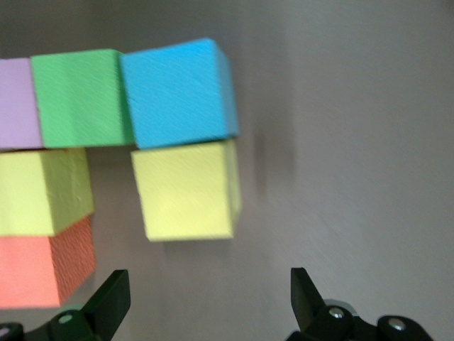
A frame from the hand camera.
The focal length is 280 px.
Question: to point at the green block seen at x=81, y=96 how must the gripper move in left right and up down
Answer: 84 millimetres left, then 106 millimetres up

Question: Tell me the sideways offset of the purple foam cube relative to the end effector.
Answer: 130 millimetres left

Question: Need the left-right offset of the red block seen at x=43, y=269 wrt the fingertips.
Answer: 130 millimetres left

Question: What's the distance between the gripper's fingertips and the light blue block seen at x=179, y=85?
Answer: 113 millimetres

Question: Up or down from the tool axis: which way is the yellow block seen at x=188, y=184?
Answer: up

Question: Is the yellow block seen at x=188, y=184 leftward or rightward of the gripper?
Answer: left

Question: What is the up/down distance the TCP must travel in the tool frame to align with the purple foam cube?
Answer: 91 millimetres up

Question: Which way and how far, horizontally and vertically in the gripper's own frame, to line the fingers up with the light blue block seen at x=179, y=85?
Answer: 19 millimetres left, then 111 millimetres up

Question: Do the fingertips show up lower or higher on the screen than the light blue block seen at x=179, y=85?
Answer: lower

